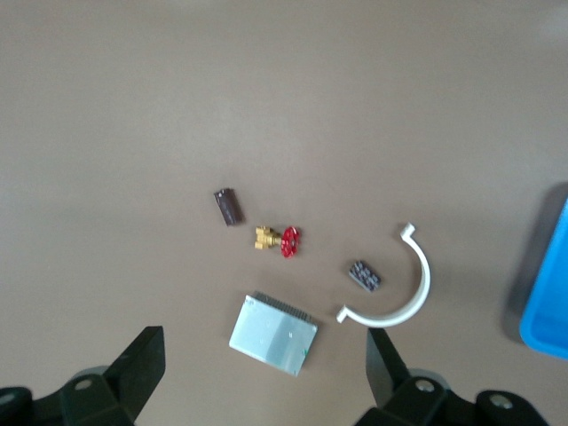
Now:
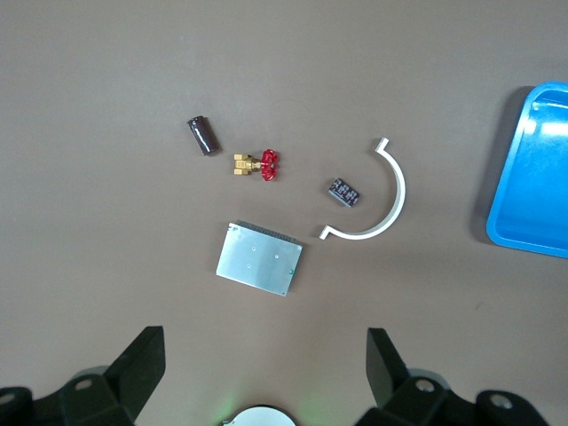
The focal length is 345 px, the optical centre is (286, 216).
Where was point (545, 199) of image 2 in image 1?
out of view
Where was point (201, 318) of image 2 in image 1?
[210, 384]
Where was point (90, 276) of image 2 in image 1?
[109, 329]
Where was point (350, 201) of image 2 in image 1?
[370, 287]
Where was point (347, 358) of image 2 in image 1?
out of view
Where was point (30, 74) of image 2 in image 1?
[78, 137]
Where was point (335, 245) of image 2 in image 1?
[351, 328]
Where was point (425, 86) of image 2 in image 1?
[457, 174]
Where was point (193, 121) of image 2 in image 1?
[219, 193]
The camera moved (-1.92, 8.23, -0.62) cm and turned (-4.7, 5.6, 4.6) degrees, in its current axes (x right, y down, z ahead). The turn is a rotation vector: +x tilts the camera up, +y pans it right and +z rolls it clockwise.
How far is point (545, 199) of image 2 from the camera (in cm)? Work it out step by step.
In image 1: out of view, so can't triangulate
Estimated depth ≈ 57.9 cm
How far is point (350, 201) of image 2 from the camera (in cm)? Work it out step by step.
In image 1: (370, 287)
Lens distortion: small
With the camera's turn undone = (370, 287) rotated by (4.7, -5.6, -4.6) degrees = (338, 251)
Shift in y = 251 − 201 = 50 px
Pixels from centre = 251 − 216 = 35 px
Depth = (focal length × move down − pixels from centre × move ahead) ÷ shift = (345 × 8.23 − 35 × (-0.62)) ÷ 50 = (2839.35 − (-21.7)) ÷ 50 = 2861.05 ÷ 50 = 57.2 cm
